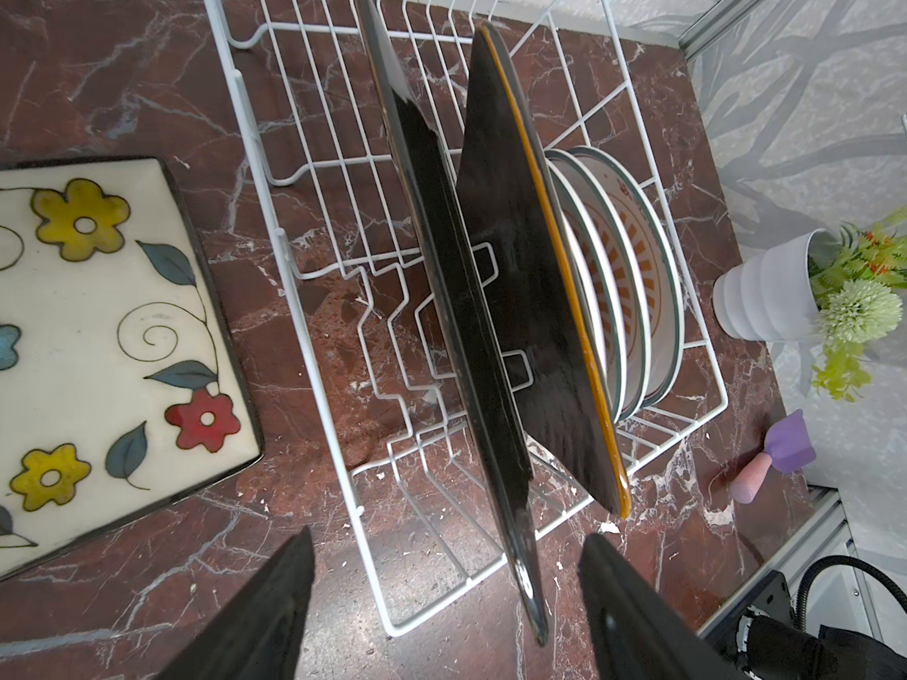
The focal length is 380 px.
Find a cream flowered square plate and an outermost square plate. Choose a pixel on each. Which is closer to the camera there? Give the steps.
Cream flowered square plate: at (76, 395), depth: about 23.3 cm
Outermost square plate: at (499, 133), depth: about 17.1 cm
Depths: 17.1 < 23.3
Closer: outermost square plate
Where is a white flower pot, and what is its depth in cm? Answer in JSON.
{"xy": [763, 301], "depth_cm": 47.8}
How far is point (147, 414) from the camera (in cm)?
24.6
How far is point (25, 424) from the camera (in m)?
0.222
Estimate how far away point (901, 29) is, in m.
0.470
